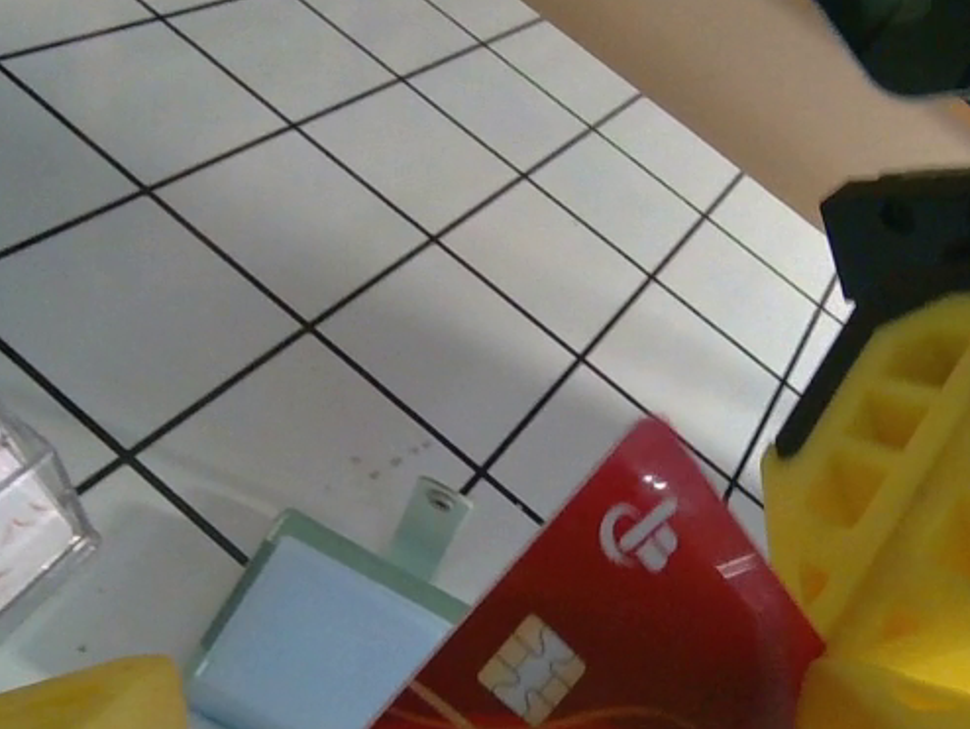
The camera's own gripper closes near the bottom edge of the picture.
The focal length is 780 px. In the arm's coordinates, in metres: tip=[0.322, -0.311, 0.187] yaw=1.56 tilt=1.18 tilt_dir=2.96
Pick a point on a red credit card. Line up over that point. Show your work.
Red credit card: pixel (599, 706)
Where the gripper would land: (489, 697)
Offset right in the image ~ 0.007 m
Offset up in the image ~ -0.004 m
Image right, in the arm's axes = (cos(yaw), sin(yaw)) = (cos(1.56), sin(1.56)) = (0.011, 1.000)
Image up, in the arm's axes = (-sin(yaw), cos(yaw)) = (-1.000, 0.011)
Move = offset right * image right + offset up * image up = 0.007 * (0.011, 1.000) + (-0.004) * (-1.000, 0.011) = (0.004, 0.007) m
Goal = tip + move = (0.322, -0.311) + (0.004, 0.007) = (0.326, -0.304) m
Distance to move = sqrt(0.004**2 + 0.007**2) = 0.008 m
Lined up before the move (within 0.02 m)? 0.008 < 0.02, so yes
